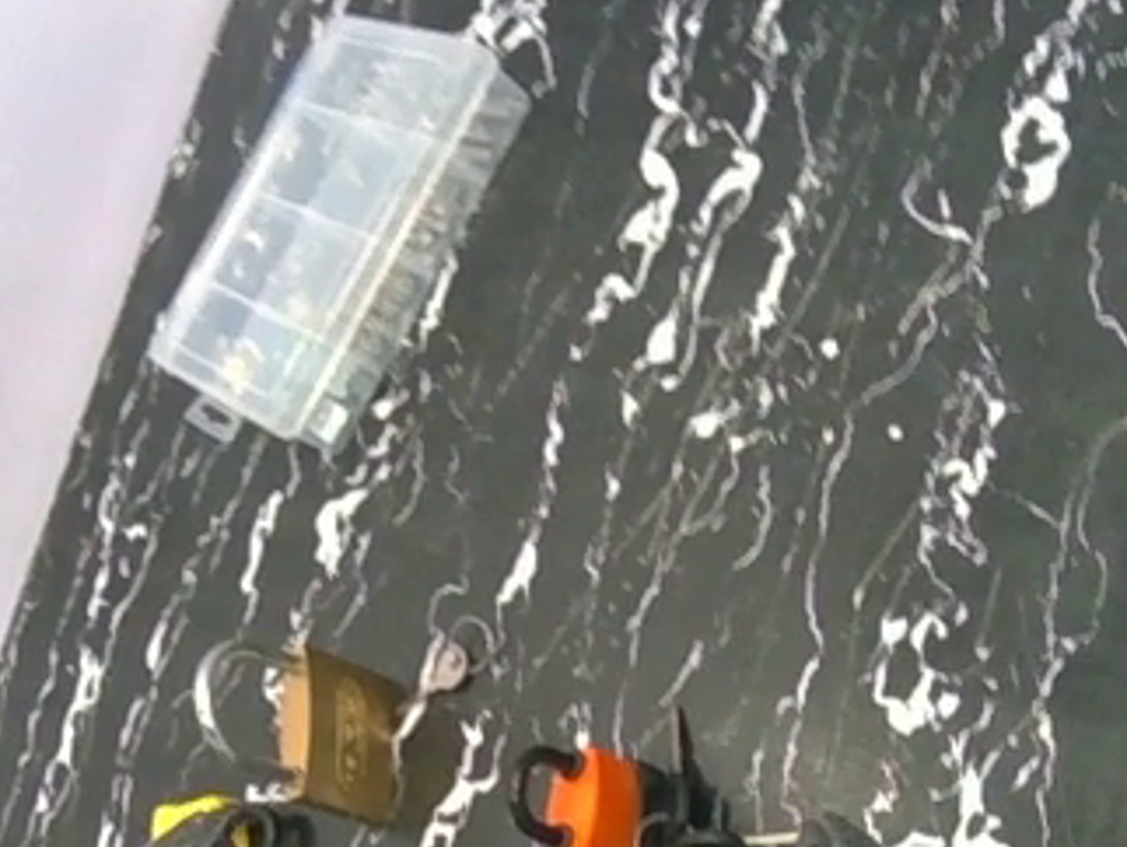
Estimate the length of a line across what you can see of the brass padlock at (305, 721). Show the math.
Actual size ≈ 5.4 cm
Endpoints: (287, 778), (328, 655)
Size in pixels = √((328 - 287)² + (778 - 655)²) = 130 px
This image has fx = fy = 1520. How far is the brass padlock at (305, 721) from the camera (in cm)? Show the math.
Distance from the camera = focal length · actual size / size in pixels = 1520 · 5.4 / 130 = 63.1 cm
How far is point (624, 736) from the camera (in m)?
0.57
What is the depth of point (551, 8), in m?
0.73
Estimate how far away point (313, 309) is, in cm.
72.6
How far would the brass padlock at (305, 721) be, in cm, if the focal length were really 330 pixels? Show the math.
Distance from the camera = focal length · actual size / size in pixels = 330 · 5.4 / 130 = 13.7 cm
